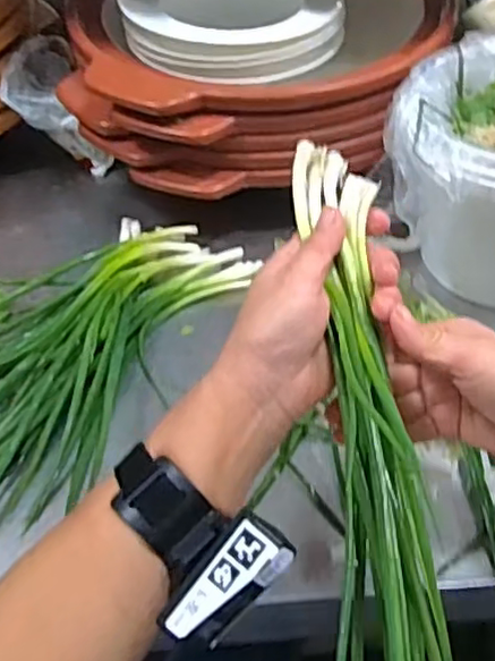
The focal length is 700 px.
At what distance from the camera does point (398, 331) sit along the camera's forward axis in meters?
0.370

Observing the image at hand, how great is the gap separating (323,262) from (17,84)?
488mm

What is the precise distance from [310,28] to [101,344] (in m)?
0.354

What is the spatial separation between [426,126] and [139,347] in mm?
294

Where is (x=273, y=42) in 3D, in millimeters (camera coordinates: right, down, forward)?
(28, -270, 663)

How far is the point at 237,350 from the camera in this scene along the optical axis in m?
0.384

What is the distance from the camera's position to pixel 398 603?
312mm

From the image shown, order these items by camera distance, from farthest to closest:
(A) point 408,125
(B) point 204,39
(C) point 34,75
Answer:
1. (C) point 34,75
2. (B) point 204,39
3. (A) point 408,125

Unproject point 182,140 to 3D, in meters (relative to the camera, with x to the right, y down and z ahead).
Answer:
(-0.053, -0.167, 0.634)

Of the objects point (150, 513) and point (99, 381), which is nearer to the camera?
point (150, 513)

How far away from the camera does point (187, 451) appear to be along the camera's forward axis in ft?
1.221

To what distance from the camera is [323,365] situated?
39.9 centimetres

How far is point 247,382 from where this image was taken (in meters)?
0.377

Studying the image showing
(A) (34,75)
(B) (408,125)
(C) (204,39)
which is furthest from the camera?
(A) (34,75)

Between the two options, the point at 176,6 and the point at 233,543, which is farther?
the point at 176,6

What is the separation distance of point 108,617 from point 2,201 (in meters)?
0.533

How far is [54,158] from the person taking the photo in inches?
31.39

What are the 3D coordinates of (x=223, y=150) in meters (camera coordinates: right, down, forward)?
(-0.018, -0.162, 0.642)

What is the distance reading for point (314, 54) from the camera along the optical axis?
26.47 inches

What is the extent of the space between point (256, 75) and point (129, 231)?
195mm

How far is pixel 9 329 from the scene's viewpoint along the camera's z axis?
60.1cm

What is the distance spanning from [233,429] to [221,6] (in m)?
0.480

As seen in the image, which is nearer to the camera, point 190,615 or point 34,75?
point 190,615
